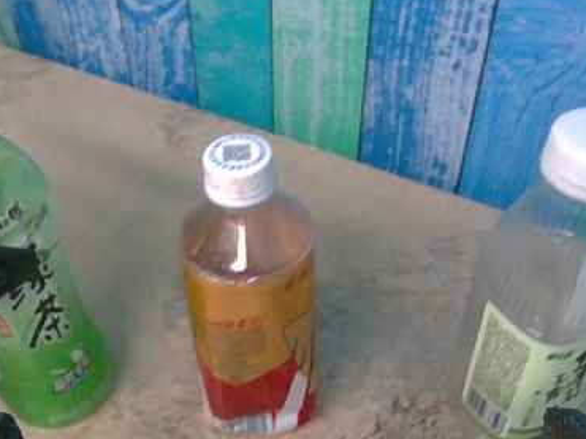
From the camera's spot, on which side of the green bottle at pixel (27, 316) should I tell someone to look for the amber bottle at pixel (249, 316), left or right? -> right
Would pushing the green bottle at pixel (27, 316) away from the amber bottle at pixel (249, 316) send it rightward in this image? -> no
